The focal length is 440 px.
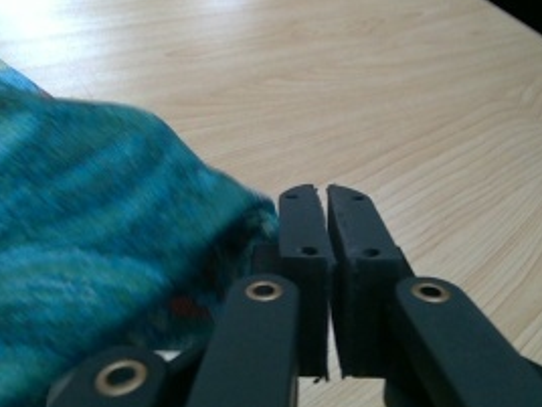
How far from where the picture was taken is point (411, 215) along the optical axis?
0.281 metres

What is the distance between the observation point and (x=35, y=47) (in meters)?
0.304

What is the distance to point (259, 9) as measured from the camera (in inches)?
16.28

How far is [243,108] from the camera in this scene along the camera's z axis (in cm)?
31.3

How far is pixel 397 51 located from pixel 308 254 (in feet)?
1.289

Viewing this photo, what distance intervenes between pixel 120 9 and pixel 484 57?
36.8 cm

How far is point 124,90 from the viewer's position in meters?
0.296

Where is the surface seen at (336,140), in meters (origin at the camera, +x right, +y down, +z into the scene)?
(0.047, -0.045, 0.313)

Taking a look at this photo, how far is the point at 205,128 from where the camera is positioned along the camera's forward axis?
0.289 m

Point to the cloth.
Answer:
(7,256)

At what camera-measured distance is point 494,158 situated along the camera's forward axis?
344 millimetres

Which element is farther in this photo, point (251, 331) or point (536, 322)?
point (536, 322)

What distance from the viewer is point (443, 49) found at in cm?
45.0

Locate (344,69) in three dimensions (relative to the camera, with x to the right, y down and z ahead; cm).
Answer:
(6.5, -11.7, 37.8)

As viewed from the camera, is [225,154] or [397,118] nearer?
[225,154]

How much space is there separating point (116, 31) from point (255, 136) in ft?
0.483

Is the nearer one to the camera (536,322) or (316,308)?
(316,308)

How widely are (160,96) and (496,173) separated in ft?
0.843
